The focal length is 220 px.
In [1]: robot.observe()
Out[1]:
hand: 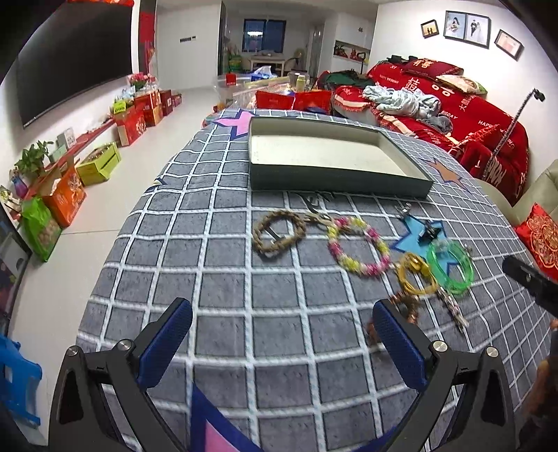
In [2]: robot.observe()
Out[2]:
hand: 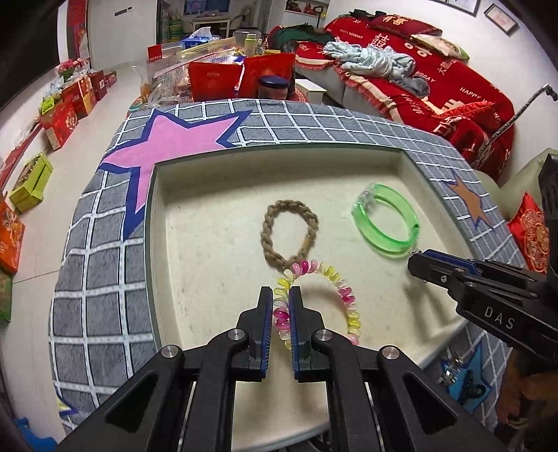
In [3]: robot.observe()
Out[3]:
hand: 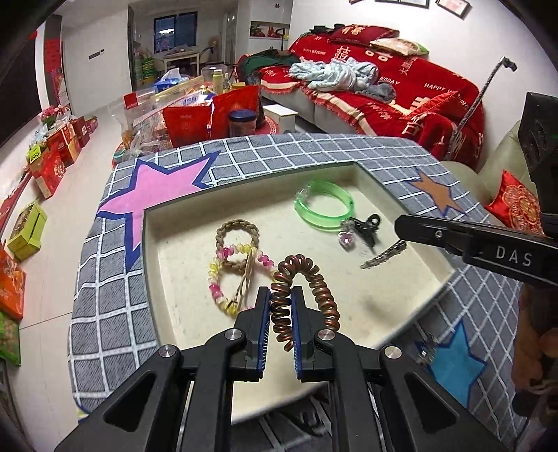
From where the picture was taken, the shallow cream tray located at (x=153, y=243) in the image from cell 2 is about 0.13 m away.
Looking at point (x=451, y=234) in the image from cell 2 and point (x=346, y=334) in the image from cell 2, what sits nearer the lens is point (x=346, y=334) in the image from cell 2.
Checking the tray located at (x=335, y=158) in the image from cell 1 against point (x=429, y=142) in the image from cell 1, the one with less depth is the tray located at (x=335, y=158) in the image from cell 1.
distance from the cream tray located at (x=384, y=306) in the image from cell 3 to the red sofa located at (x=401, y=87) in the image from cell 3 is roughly 1.77 m
